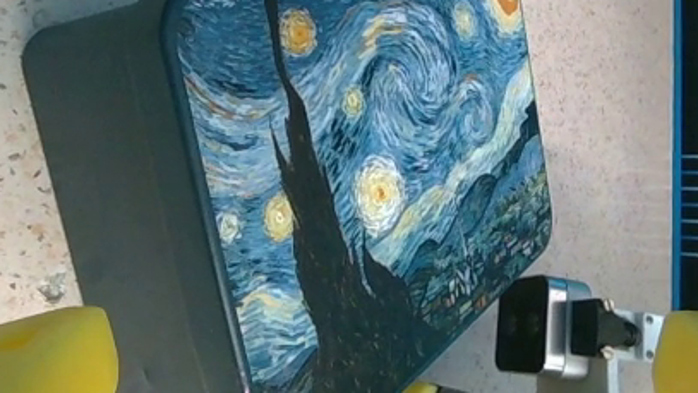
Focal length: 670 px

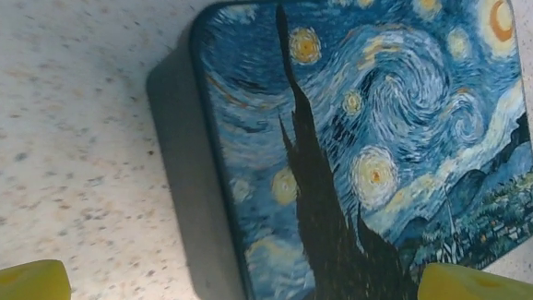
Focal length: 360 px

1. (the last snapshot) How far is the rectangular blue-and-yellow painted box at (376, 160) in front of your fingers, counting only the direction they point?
That'd be 51 millimetres.
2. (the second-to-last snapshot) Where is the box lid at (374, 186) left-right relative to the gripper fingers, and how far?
It's 3 millimetres to the left.
